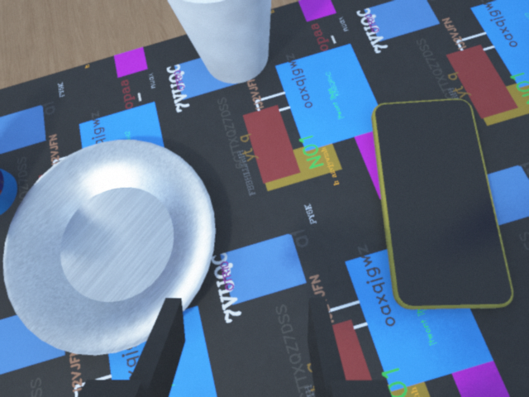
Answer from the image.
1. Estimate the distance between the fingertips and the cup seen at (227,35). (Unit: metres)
Estimated at 0.19m.
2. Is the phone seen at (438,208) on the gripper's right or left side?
Easy: right.
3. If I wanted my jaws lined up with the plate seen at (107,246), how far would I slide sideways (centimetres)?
11cm to the left, approximately.
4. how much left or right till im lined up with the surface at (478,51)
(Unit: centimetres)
Estimate: 19cm to the right.
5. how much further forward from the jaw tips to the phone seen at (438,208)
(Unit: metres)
I'd say 0.11m.
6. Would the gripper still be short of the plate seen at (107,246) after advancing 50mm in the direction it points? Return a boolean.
true
